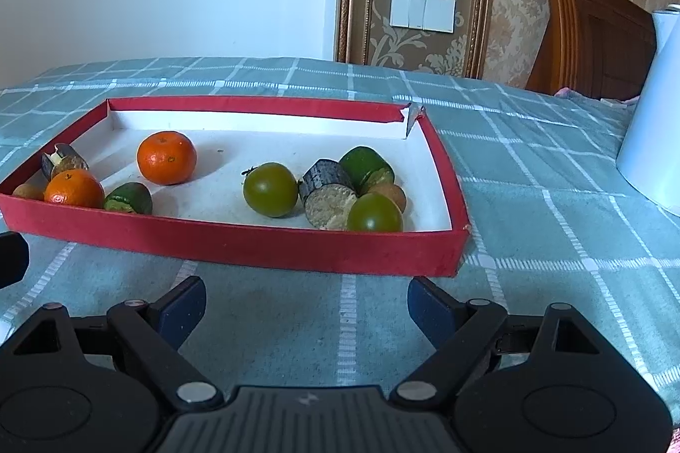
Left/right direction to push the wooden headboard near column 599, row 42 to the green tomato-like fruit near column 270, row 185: left.
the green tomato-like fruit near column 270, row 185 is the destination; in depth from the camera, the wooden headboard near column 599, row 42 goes closer
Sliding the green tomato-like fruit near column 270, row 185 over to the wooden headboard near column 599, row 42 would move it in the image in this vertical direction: up.
